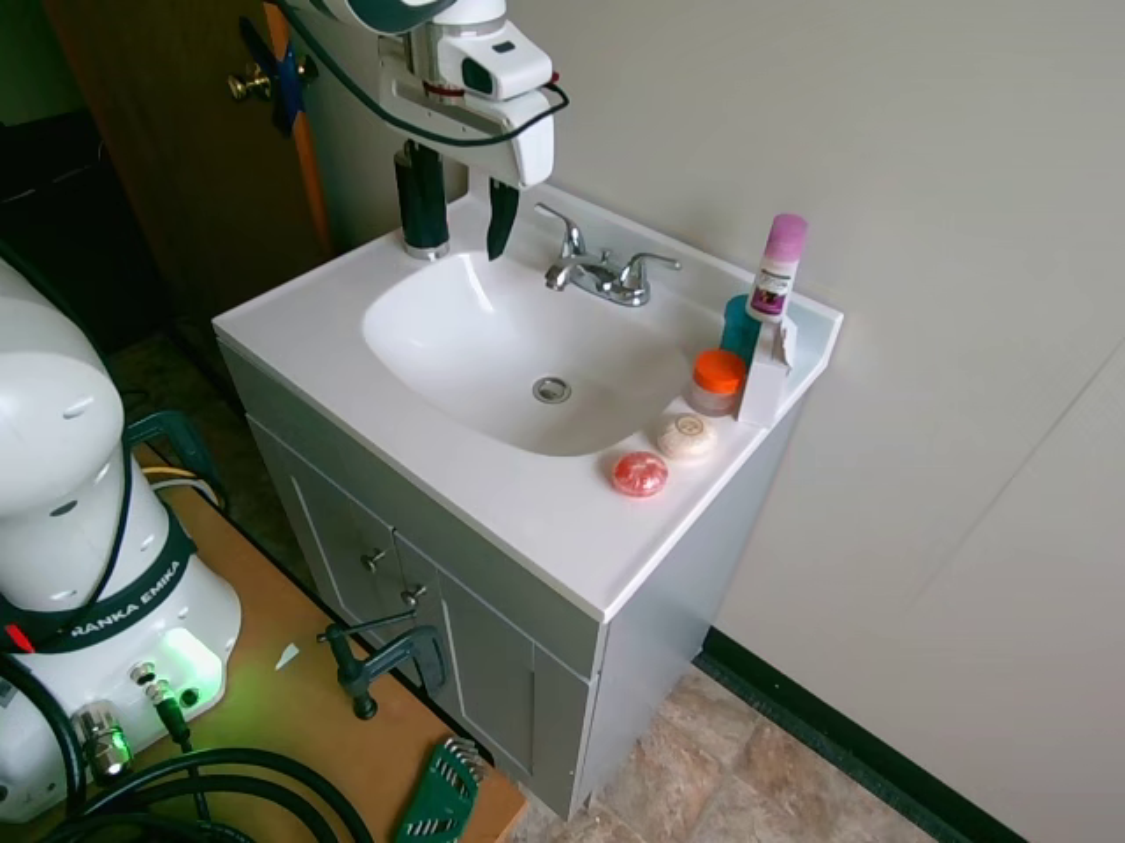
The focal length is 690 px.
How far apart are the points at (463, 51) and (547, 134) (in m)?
0.092
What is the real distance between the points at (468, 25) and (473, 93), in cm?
4.9
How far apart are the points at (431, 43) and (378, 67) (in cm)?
11.6
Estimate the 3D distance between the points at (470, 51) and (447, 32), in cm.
2.4
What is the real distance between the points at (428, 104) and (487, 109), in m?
0.078
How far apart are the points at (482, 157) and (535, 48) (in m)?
0.099
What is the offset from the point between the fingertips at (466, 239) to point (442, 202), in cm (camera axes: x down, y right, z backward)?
-3.9, -2.6, -0.2
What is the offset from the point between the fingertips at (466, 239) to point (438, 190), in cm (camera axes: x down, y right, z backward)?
-4.8, -2.8, 1.0
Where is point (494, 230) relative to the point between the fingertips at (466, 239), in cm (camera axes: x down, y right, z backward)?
0.6, 3.5, 5.5
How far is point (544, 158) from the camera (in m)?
0.598
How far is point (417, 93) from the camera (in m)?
0.631
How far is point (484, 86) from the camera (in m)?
0.551
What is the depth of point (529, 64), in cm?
55.3
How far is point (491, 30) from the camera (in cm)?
55.7
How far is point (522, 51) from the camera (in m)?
0.558
